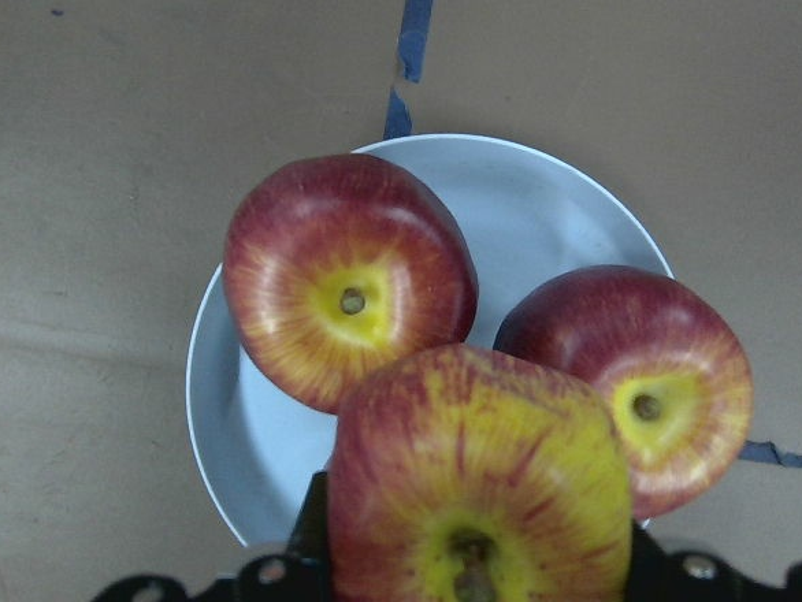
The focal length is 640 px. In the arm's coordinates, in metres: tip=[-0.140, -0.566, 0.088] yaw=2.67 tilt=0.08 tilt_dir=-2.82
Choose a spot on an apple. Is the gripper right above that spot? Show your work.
Apple: pixel (478, 478)
Spot straight below the gripper: (453, 504)
Gap right in the picture ≈ 0.000 m
Gap up in the picture ≈ 0.022 m
Picture right, in the arm's axes = (cos(yaw), sin(yaw)) = (cos(2.67), sin(2.67)) = (-0.891, 0.454)
Picture up, in the arm's axes = (-sin(yaw), cos(yaw)) = (-0.454, -0.891)
Move = gap right × picture right + gap up × picture up = 0.000 × (-0.891, 0.454) + 0.022 × (-0.454, -0.891) = (-0.010, -0.020) m
New position = tip + move = (-0.140, -0.566) + (-0.010, -0.020) = (-0.150, -0.586) m
Length of the move = √((-0.010)² + (-0.020)²) = 0.022 m
Lined up (within 0.02 m)? 0.022 ≥ 0.02, so no
